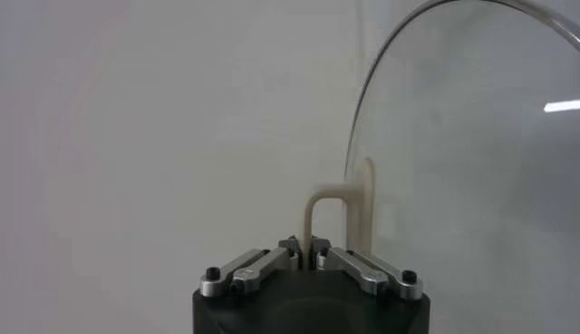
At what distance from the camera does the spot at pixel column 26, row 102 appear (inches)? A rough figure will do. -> 22 inches
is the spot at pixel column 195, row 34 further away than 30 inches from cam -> no
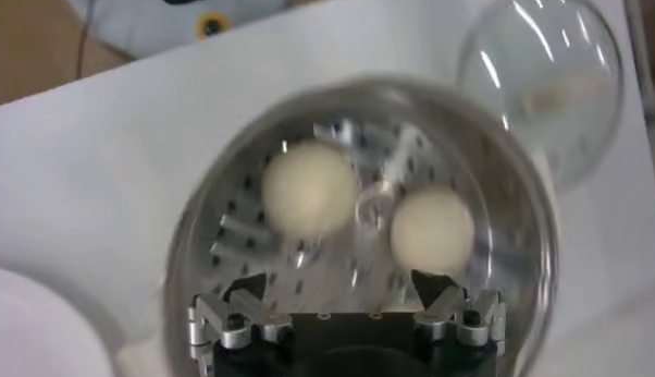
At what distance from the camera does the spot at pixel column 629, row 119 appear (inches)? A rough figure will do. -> 23 inches
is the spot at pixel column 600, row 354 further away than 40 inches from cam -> no
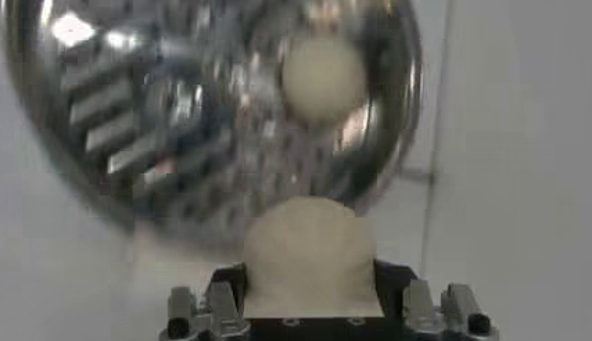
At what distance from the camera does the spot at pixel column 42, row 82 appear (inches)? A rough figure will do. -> 13 inches
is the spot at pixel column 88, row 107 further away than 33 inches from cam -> no
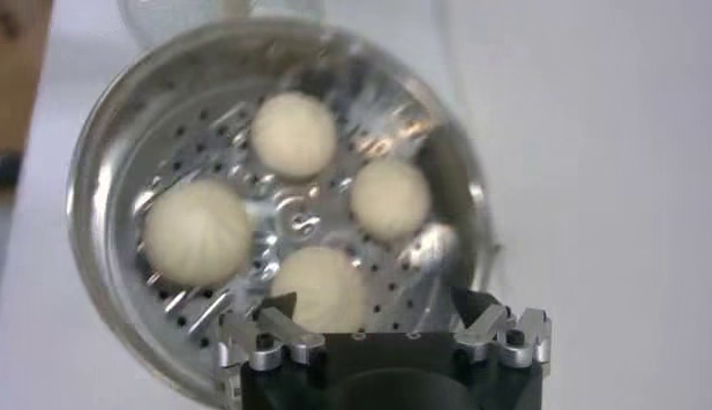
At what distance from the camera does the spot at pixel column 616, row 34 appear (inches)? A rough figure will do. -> 30 inches
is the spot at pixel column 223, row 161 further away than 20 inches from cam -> no
